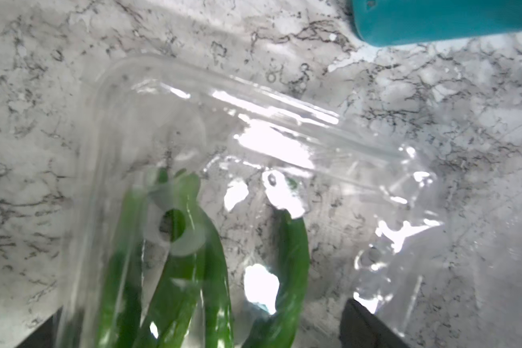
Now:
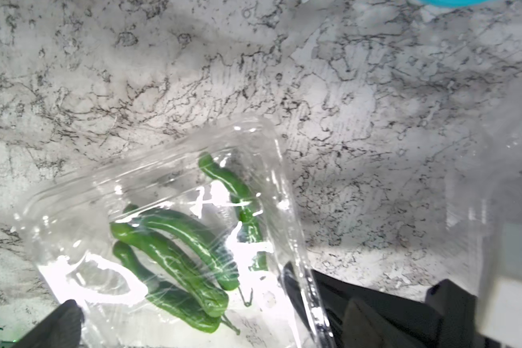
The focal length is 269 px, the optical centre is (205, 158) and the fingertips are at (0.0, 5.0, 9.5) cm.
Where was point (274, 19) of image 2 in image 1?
[301, 86]
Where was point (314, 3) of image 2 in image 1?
[340, 73]
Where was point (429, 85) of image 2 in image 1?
[446, 164]
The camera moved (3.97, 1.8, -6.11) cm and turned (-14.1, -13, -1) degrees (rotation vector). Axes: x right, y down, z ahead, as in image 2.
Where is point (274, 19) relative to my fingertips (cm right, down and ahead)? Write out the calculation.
Same point in image 1: (301, 86)
Lens distortion: small
With the camera's turn undone = (301, 86) rotated by (14.1, 13, 1) degrees = (396, -4)
Parallax in x = 396 - 274 = 122 px
Pixels from centre = 396 - 205 = 191 px
Depth = (focal length * move right - pixels from centre * move ahead) / parallax = (269 * 3.97 - 191 * (-6.11)) / 122 = (1067.93 - (-1167.01)) / 122 = 2234.94 / 122 = 18.3 cm
Right of the camera ~ 4.8 cm
Down from the camera ~ -9.0 cm
From the fingertips = (right, down, depth) - fingertips = (4.8, -9.0, 18.3) - (0.0, 5.0, 9.5) = (4.8, -14.0, 8.8) cm
Would closing now pinch that exact spot? no
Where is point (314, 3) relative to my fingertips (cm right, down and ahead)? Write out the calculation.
Same point in image 1: (340, 73)
Lens distortion: small
With the camera's turn undone = (340, 73) rotated by (14.1, 13, 1) degrees = (457, -28)
Parallax in x = 457 - 314 = 143 px
Pixels from centre = 457 - 205 = 252 px
Depth = (focal length * move right - pixels from centre * move ahead) / parallax = (269 * 3.97 - 252 * (-6.11)) / 143 = (1067.93 - (-1539.72)) / 143 = 2607.65 / 143 = 18.2 cm
Right of the camera ~ 7.4 cm
Down from the camera ~ -9.8 cm
From the fingertips = (right, down, depth) - fingertips = (7.4, -9.8, 18.2) - (0.0, 5.0, 9.5) = (7.4, -14.8, 8.7) cm
Would closing now pinch that exact spot? no
